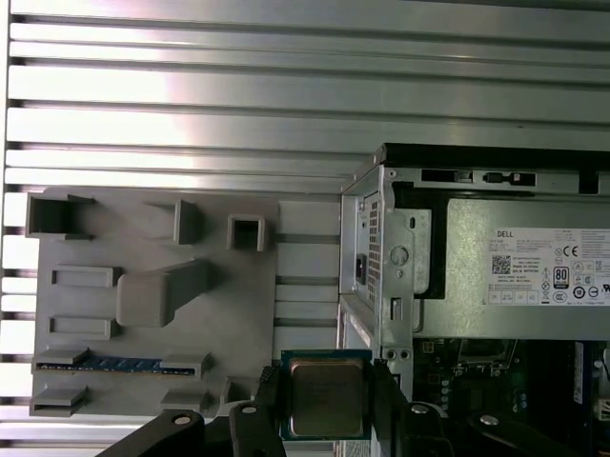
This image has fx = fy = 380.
camera-to-cpu at pixel (326, 397) distance: 148 mm
distance from camera to the point at (450, 388): 343 mm
the point at (93, 133) distance to camera: 352 mm
farthest of the point at (154, 40) and the point at (550, 198): the point at (154, 40)
